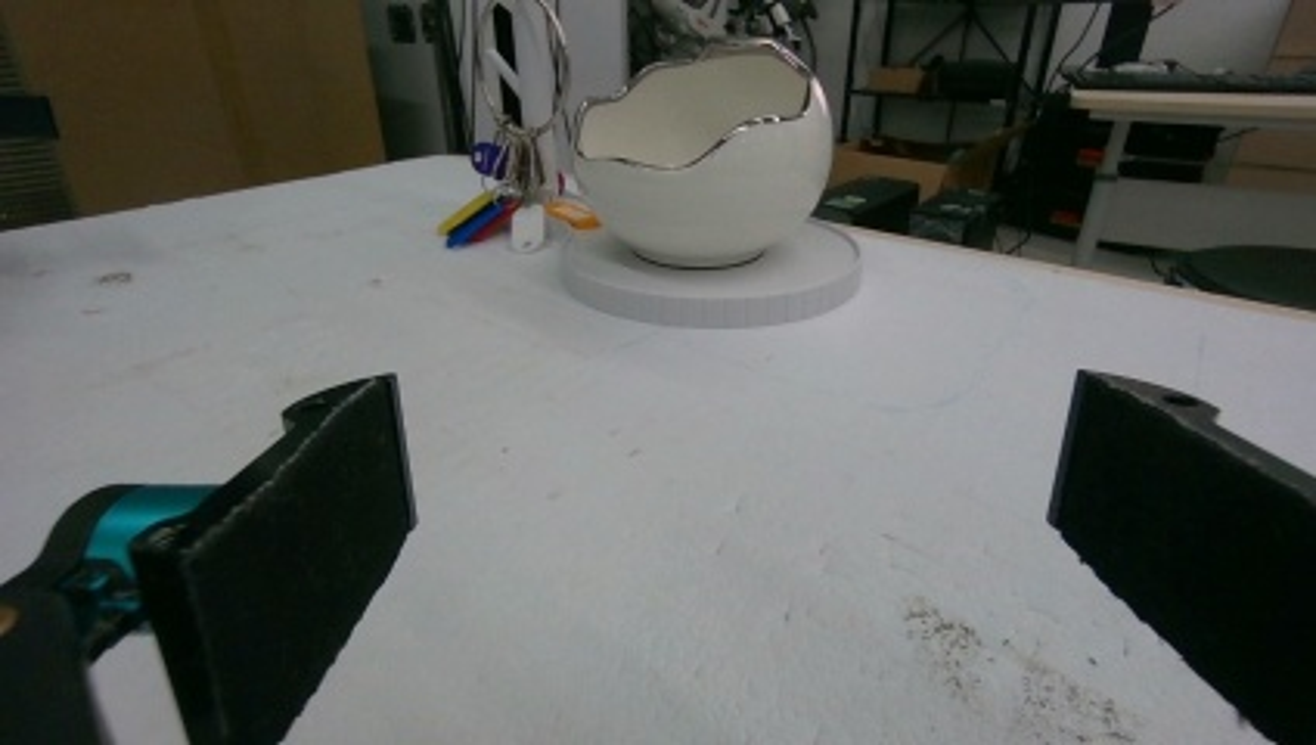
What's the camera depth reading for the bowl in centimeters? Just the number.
29.6
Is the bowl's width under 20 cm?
Yes.
